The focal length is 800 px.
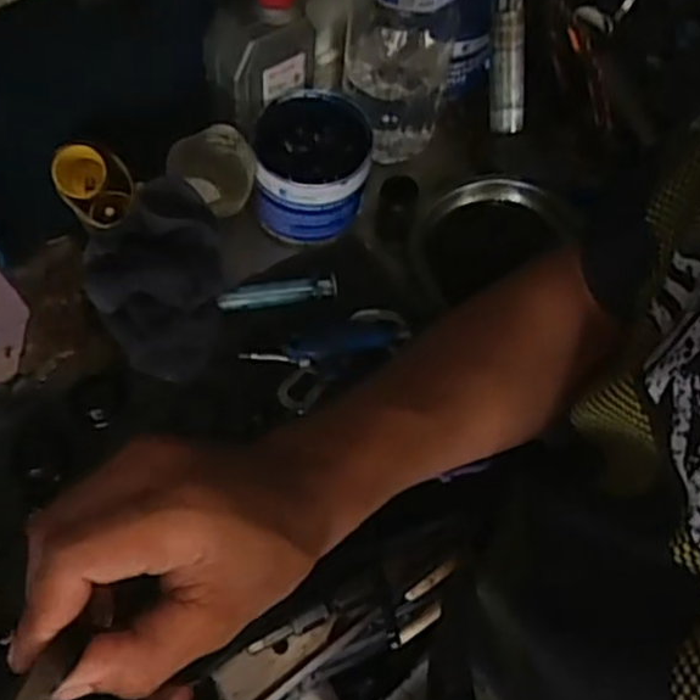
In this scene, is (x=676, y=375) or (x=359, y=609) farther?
(x=359, y=609)

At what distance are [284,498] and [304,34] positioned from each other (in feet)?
1.448

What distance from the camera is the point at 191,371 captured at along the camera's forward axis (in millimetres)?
627

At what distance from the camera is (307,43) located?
0.635 meters

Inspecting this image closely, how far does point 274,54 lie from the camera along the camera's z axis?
0.620 metres

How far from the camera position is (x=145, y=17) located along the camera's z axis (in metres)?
0.550

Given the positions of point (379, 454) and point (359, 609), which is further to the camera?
point (359, 609)

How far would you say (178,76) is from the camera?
24.75 inches

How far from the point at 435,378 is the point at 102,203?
0.357 m

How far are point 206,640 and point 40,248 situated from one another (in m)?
0.498

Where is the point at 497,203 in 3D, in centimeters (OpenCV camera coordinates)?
(12.7, -13.0, 71.5)

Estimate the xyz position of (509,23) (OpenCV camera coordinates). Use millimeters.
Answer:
(129, -272, 670)

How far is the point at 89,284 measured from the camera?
0.583 metres

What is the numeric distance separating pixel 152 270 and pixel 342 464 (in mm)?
307

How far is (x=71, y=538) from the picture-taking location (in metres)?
0.260

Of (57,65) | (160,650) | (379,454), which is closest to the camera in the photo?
(160,650)

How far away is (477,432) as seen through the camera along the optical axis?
1.341 ft

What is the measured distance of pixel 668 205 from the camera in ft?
1.194

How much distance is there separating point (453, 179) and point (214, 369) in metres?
0.275

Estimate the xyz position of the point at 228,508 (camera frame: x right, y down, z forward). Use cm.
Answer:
(-4.4, 5.6, 28.1)

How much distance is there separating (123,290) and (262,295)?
0.120 meters

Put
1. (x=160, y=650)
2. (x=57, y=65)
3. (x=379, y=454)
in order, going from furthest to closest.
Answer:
(x=57, y=65)
(x=379, y=454)
(x=160, y=650)
